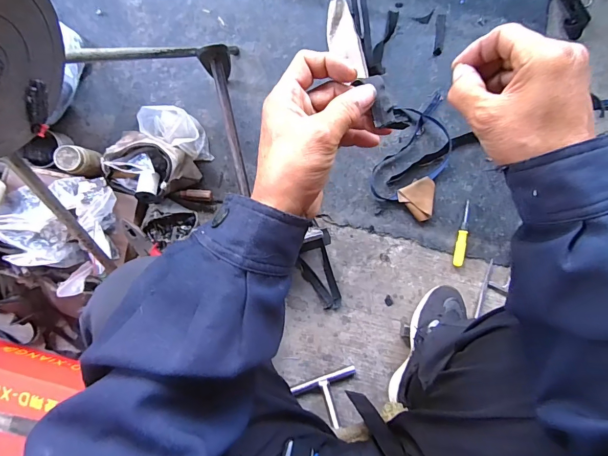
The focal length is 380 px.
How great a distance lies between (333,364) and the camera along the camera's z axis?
0.737 metres

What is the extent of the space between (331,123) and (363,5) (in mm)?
614

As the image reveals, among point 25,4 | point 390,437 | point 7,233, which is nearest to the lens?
point 25,4

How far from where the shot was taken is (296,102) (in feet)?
0.955

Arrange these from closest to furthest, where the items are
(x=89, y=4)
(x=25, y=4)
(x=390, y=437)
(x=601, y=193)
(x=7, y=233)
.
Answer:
1. (x=601, y=193)
2. (x=25, y=4)
3. (x=390, y=437)
4. (x=7, y=233)
5. (x=89, y=4)

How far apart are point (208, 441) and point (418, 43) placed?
0.777 m

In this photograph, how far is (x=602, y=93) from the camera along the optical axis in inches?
30.74

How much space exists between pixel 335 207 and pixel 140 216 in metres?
0.363

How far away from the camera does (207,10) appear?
739 mm

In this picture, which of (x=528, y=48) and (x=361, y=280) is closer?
(x=528, y=48)

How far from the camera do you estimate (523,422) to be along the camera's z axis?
1.003 feet

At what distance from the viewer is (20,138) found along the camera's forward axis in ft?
1.217

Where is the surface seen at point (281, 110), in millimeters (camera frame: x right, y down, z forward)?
(-17, -90, 287)

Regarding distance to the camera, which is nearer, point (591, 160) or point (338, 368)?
point (591, 160)

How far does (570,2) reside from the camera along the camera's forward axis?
752 mm

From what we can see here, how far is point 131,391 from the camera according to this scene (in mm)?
253

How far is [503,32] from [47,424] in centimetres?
42.6

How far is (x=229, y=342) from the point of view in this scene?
26.5 cm

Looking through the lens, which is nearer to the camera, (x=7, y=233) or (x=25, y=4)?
(x=25, y=4)

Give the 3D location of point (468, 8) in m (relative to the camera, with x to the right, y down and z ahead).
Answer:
(0.328, -0.439, 0.751)

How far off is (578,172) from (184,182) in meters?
0.611

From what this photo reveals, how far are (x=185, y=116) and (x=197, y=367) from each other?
0.532 metres

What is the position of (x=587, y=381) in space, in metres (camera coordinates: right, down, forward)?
(0.203, 0.110, 0.269)
